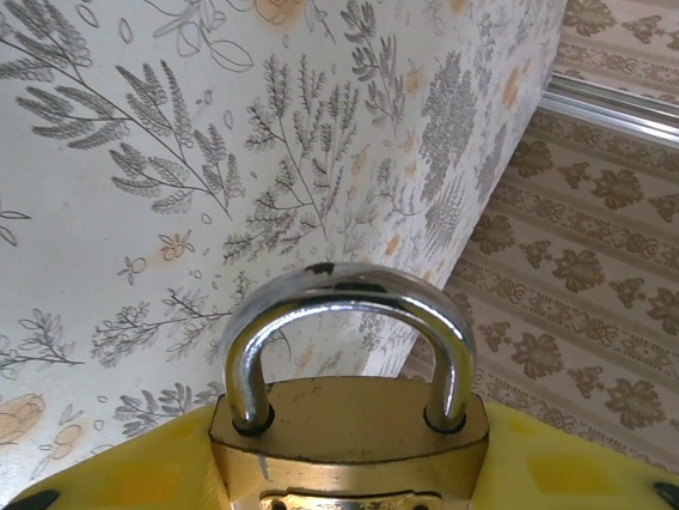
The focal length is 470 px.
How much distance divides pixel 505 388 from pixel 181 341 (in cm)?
58.1

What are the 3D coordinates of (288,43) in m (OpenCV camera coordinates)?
(-0.019, -0.077, 0.172)

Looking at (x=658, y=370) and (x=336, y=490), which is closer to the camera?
(x=336, y=490)

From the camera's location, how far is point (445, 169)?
42.3 cm

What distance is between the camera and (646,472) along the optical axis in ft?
0.210

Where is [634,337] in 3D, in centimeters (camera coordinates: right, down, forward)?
(41.1, 11.4, 63.6)

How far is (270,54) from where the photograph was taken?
0.166m

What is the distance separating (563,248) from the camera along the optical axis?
0.697 m

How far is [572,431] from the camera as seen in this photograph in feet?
2.047

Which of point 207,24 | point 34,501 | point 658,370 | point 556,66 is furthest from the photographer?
point 556,66

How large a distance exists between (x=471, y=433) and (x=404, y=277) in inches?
1.22

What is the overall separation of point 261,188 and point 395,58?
4.41 inches

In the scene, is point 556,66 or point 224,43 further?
point 556,66

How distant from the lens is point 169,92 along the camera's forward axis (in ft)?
0.448

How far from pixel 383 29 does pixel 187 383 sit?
7.45 inches

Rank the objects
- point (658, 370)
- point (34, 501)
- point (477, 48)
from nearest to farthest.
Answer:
point (34, 501), point (477, 48), point (658, 370)

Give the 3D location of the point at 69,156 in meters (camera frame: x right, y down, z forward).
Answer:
(-0.069, -0.025, 0.119)

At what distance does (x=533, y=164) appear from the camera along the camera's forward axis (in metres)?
0.747

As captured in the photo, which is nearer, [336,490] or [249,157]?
[336,490]

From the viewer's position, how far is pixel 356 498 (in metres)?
0.078

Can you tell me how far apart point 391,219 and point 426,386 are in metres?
0.270

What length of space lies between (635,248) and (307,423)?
0.732 meters

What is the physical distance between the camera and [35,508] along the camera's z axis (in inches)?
2.36
